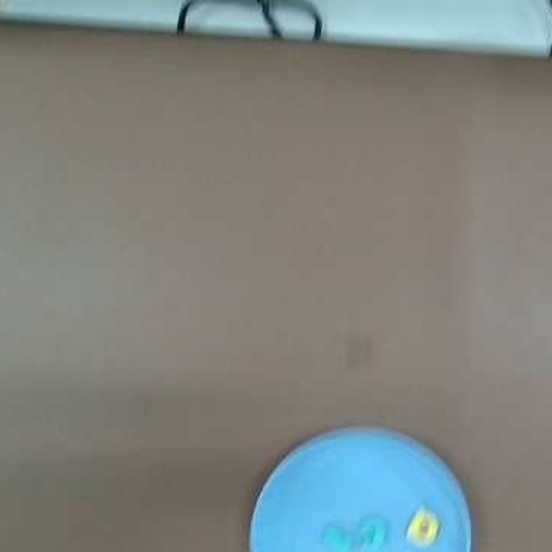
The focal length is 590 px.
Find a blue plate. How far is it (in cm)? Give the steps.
Position in the image: (358, 542)
Opposite edges: (251, 540), (470, 540)
Size in pixels = 470 - 251 = 219 px
Actual size ≈ 20.0 cm
Distance from the camera = focal length * actual size / size in pixels = 590 * 20.0 / 219 = 53.9 cm
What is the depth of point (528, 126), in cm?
54.3
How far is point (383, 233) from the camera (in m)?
0.547
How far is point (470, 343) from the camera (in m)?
0.552
